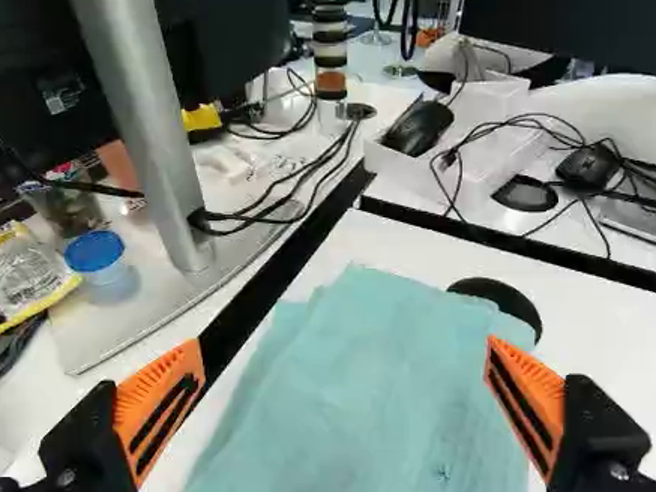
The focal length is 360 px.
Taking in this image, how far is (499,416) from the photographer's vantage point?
0.759 ft

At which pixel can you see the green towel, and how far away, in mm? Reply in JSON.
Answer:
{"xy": [359, 452], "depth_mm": 214}

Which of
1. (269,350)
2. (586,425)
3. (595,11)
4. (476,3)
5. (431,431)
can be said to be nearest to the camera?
(586,425)

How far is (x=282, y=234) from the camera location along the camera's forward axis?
1.595 feet

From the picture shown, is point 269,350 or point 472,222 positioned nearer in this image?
point 269,350

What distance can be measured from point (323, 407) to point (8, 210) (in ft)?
1.75

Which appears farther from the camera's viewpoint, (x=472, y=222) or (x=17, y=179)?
(x=472, y=222)

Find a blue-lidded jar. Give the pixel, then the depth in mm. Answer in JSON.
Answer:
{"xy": [101, 263], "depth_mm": 393}

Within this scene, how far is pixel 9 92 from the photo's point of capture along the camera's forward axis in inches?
11.43

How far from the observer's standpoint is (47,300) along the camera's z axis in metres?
0.38

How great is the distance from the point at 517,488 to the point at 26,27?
1.474 feet

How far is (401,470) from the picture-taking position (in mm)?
207

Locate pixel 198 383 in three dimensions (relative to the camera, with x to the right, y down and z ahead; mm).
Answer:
(-65, 69, 178)

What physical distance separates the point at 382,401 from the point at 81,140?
366 millimetres

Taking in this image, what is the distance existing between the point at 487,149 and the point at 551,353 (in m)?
0.27

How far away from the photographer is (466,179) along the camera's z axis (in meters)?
0.40

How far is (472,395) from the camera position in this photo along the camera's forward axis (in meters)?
0.24

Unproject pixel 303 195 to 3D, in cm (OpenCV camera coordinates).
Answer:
(-3.6, -7.4, 54.2)

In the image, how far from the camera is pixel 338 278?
0.33 meters
